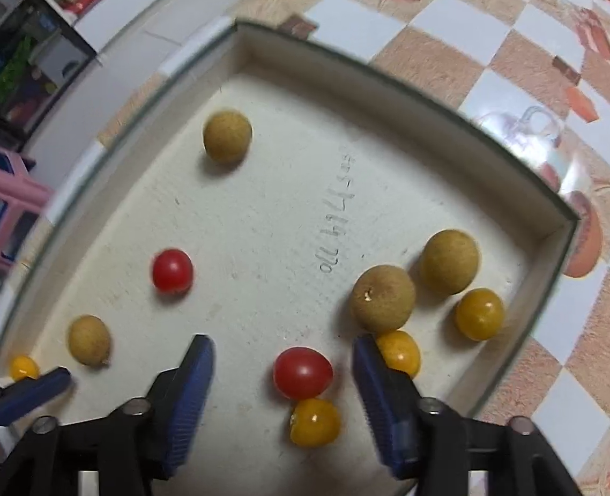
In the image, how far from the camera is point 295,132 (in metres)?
0.167

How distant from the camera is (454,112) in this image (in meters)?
0.127

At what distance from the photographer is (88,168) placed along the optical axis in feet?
0.611

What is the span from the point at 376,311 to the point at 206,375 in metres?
0.066

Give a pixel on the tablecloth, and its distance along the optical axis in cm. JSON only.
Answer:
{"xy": [478, 17], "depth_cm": 18.0}

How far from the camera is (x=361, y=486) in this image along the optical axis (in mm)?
124

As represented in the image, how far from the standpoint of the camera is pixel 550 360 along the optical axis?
0.126 m

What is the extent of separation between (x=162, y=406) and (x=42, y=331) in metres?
0.169

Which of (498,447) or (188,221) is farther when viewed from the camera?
(188,221)

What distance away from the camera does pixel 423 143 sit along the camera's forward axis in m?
0.154

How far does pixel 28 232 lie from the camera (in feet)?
3.009

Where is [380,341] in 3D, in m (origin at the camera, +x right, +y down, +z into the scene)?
(0.030, 0.037, 0.124)

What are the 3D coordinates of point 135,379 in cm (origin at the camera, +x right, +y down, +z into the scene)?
(-8.9, 6.9, 14.8)

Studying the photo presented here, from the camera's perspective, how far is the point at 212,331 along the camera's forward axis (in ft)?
0.488

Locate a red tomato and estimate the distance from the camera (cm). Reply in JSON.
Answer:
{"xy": [302, 372], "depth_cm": 12.3}

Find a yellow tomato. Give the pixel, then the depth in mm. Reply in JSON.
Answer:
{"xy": [314, 422], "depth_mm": 118}

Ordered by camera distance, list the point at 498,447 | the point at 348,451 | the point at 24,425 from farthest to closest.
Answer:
the point at 24,425 > the point at 348,451 > the point at 498,447

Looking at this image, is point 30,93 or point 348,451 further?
point 30,93

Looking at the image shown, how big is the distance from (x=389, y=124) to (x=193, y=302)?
0.440ft

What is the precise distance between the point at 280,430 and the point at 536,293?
12.8cm
